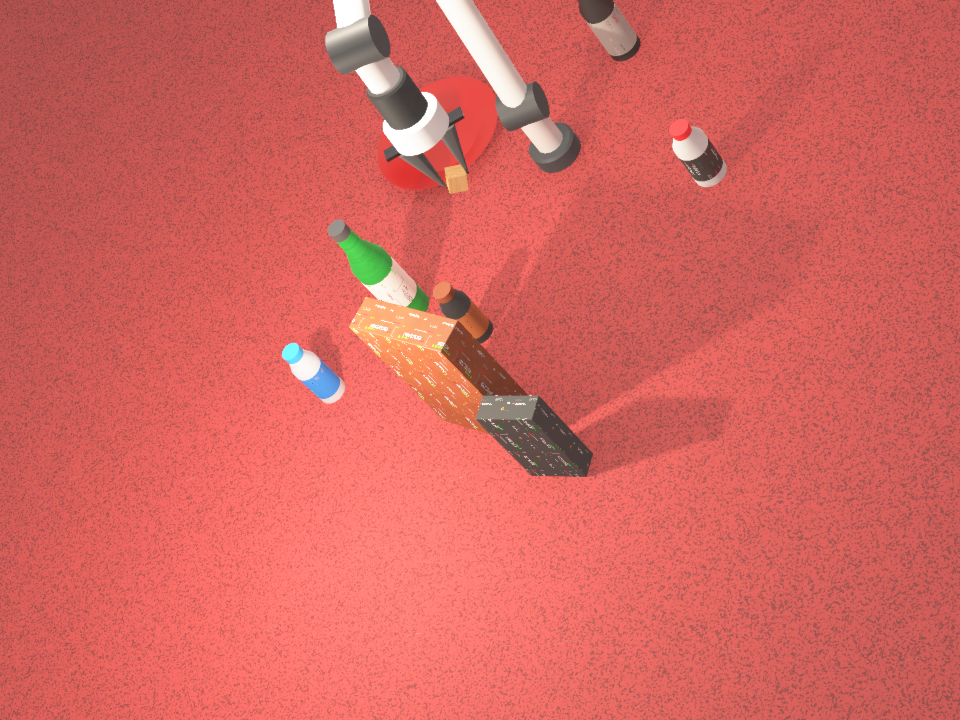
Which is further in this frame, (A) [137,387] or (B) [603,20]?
(A) [137,387]

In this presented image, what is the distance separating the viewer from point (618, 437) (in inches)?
122.84

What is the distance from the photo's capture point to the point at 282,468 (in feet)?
11.173

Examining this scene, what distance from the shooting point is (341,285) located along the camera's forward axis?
11.643 ft

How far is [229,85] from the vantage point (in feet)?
12.958

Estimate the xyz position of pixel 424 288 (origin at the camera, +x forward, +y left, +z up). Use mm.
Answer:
(3455, 87, 112)

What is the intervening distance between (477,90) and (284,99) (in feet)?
1.392

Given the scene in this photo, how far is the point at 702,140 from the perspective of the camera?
3.215 m

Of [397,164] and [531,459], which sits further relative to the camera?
[397,164]

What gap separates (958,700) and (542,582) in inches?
25.10

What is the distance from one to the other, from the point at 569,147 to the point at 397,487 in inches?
23.61

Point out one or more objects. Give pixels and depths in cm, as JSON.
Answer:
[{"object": "bottle", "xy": [314, 373], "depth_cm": 336.7}]

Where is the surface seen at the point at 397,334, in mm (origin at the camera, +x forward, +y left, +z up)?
(3039, 114, 35)

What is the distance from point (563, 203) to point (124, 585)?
90.9 centimetres

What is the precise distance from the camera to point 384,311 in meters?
3.074

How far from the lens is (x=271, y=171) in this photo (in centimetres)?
377.5

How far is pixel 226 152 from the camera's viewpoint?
3.858 m

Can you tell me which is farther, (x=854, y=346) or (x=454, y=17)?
(x=454, y=17)
